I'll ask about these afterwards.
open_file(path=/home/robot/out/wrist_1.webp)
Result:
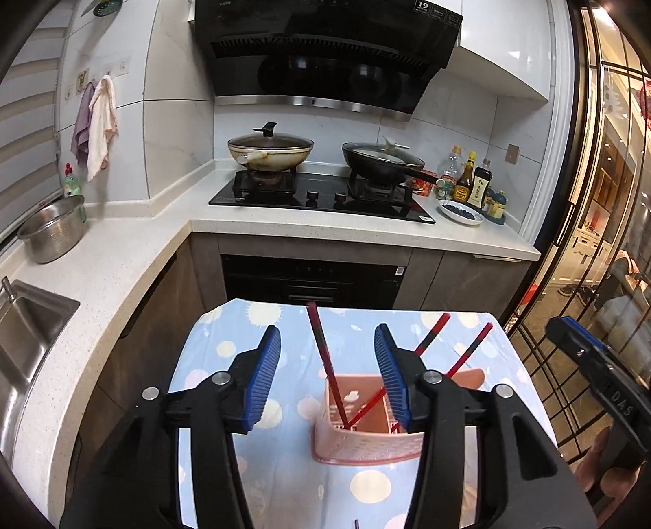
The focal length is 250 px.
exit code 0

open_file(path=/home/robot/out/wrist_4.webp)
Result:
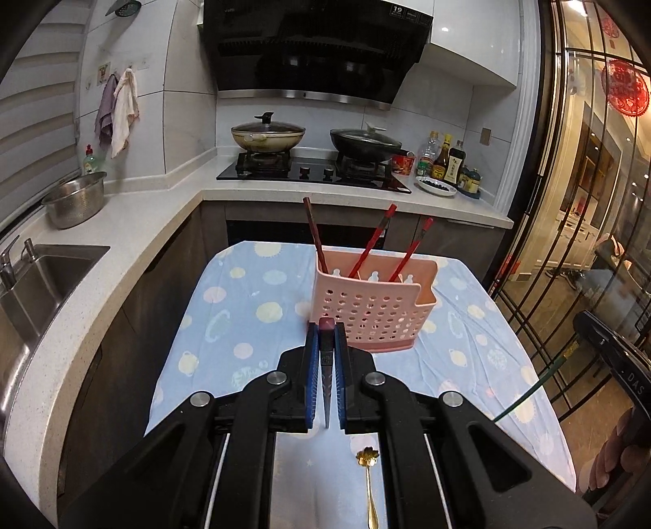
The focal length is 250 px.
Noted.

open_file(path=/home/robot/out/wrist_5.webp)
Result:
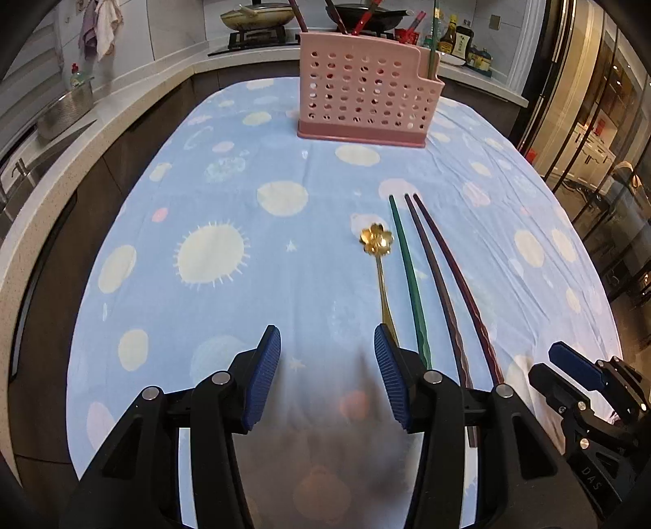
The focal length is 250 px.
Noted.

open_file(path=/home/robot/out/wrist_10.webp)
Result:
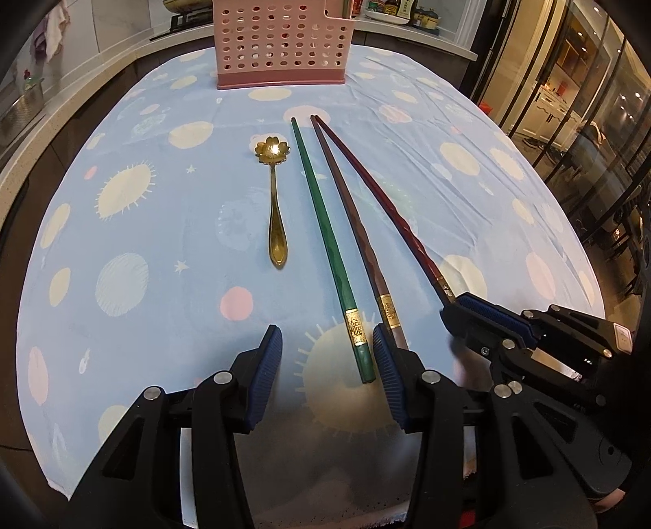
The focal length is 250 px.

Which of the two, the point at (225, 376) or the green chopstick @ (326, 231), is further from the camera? green chopstick @ (326, 231)
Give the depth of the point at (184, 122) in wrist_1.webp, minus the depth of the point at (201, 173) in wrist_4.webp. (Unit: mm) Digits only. -203
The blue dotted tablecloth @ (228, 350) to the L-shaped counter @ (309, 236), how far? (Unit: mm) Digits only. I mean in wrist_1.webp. 399
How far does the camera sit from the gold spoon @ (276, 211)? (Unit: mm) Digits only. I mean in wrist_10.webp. 164
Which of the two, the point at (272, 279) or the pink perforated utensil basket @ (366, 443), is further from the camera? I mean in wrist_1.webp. point at (272, 279)
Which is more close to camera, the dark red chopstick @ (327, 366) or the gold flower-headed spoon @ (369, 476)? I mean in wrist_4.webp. dark red chopstick
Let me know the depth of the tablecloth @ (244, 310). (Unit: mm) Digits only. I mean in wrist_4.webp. 426
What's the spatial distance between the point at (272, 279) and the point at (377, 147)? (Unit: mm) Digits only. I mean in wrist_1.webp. 611
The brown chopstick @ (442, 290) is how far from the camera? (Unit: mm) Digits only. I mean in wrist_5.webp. 186
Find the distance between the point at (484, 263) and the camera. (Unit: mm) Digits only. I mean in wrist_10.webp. 165
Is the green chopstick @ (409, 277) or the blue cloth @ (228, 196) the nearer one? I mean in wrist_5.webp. green chopstick
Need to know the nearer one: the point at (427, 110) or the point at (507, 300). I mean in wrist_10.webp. point at (507, 300)
